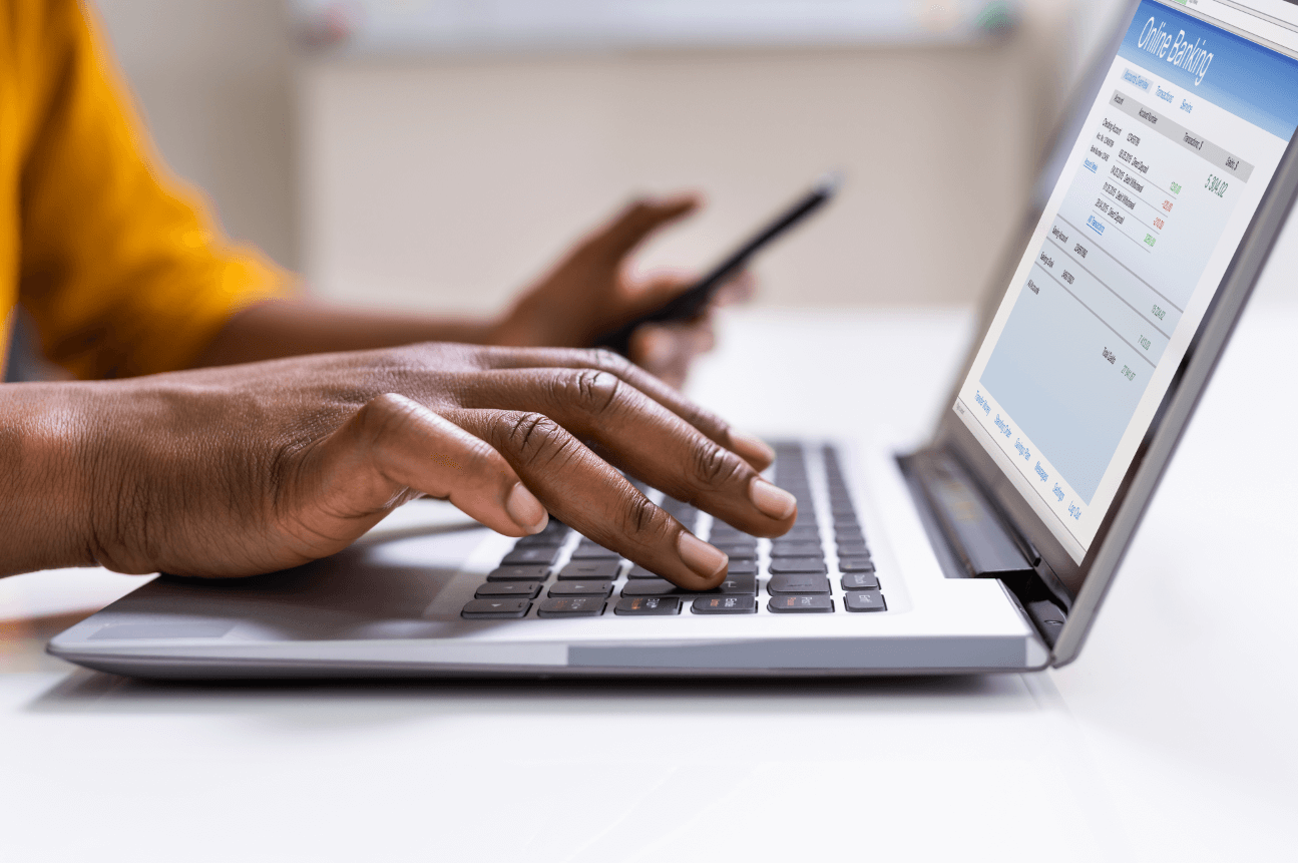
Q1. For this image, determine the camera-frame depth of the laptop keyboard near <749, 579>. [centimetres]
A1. 35.1 centimetres

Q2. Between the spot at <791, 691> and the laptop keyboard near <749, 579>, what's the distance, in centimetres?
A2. 4.0 centimetres

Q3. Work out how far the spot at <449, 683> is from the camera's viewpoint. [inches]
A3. 12.7 inches

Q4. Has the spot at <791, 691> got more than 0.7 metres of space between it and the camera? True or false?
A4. false

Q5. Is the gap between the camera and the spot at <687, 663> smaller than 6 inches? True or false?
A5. false

